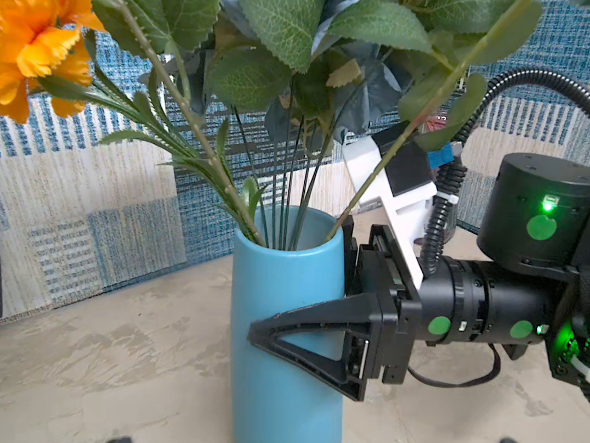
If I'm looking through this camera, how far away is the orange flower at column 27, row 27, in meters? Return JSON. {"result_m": 0.170}
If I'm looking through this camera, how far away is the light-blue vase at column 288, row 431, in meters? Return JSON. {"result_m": 0.258}
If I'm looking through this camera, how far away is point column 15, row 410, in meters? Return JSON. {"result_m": 0.373}
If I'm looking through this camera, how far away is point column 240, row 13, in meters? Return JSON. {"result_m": 0.166}
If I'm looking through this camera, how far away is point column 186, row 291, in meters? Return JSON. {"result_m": 0.552}
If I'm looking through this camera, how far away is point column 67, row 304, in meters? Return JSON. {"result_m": 0.550}
